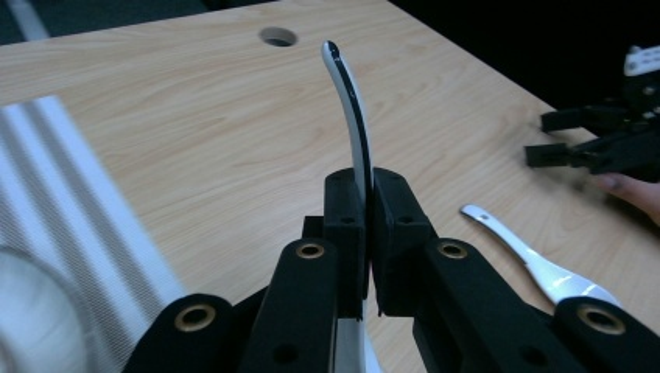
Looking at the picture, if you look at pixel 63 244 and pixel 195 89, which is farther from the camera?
pixel 195 89

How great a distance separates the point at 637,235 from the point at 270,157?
1.207 ft

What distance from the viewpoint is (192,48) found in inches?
15.13

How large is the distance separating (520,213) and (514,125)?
144mm

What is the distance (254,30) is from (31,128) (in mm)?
267

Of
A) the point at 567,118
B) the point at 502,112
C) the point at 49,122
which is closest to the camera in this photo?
the point at 49,122

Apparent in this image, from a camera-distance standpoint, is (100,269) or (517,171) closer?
(100,269)

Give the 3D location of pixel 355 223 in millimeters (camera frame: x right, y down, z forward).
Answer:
(6, 9, 79)

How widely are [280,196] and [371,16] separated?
385 mm

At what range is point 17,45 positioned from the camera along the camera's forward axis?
1.088 feet

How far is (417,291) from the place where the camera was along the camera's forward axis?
0.080 metres

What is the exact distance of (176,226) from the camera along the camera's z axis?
24.7cm

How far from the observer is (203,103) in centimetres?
33.1

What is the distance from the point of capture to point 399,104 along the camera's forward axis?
0.393 m

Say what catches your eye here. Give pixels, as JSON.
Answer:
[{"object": "held spoon", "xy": [352, 117]}]

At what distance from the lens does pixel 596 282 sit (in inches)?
11.28

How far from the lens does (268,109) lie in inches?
13.55

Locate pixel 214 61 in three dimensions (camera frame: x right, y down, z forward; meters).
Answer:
(-0.128, -0.140, 0.377)
